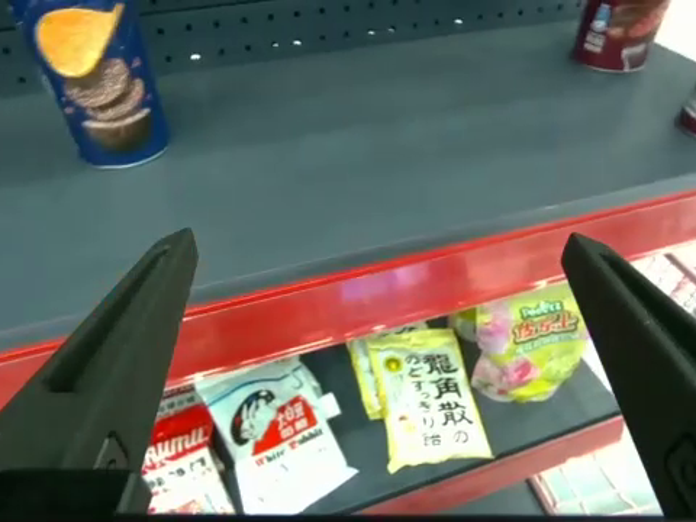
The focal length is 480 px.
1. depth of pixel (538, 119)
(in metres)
0.376 m
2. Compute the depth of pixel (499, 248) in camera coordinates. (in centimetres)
27.7 cm
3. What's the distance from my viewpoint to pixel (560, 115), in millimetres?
379 mm
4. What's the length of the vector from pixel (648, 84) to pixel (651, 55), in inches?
2.8 in
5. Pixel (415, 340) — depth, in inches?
27.5 in
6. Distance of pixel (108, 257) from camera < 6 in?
Nope
